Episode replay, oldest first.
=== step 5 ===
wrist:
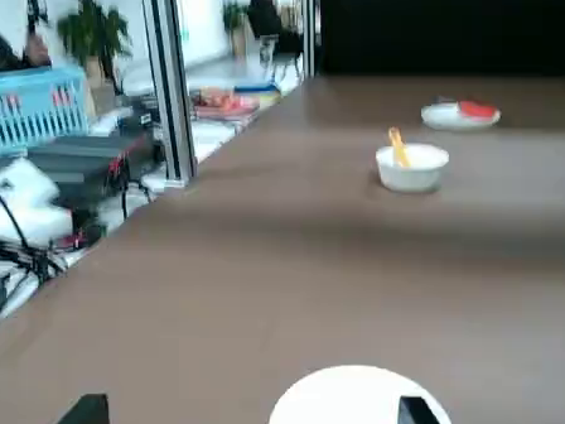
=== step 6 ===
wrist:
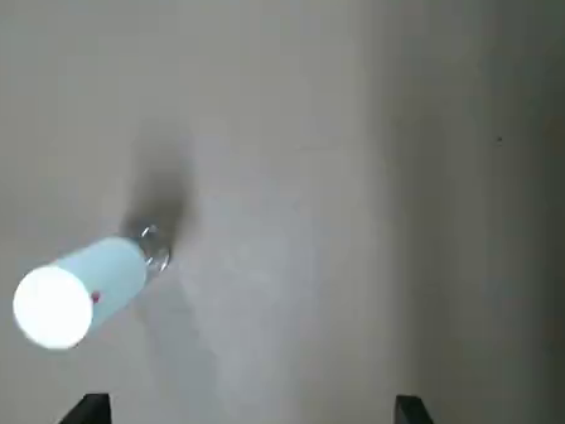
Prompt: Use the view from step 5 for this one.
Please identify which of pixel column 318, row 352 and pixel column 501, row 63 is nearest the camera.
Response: Pixel column 318, row 352

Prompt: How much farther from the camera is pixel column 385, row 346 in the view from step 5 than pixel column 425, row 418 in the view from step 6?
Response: 13.3 inches

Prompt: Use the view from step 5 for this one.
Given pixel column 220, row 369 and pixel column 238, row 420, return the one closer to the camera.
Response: Pixel column 238, row 420

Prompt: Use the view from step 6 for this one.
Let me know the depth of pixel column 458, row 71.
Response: 18.3 inches

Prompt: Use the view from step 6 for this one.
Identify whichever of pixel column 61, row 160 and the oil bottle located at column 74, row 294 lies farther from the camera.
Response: Pixel column 61, row 160

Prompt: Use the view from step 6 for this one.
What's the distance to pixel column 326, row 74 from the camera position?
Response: 18.8 inches

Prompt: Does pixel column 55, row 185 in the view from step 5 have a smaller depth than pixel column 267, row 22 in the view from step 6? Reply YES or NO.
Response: NO

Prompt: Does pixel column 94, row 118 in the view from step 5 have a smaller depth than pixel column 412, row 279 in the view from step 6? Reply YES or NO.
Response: NO

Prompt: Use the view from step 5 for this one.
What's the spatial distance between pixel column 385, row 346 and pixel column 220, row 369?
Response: 6.1 inches

